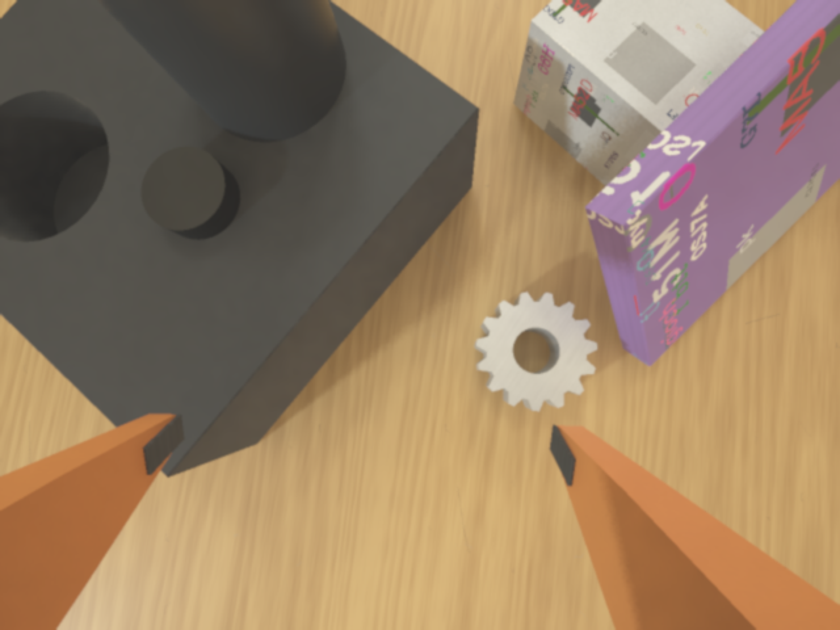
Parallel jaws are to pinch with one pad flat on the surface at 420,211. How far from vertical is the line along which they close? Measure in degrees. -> 90°
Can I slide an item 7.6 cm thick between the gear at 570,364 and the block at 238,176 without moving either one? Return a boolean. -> False
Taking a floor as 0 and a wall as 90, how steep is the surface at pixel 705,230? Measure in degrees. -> 56°
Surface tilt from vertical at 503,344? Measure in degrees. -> 90°
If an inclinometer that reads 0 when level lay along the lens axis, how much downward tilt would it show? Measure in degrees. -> 82°
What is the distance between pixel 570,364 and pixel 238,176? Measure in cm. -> 11.9 cm
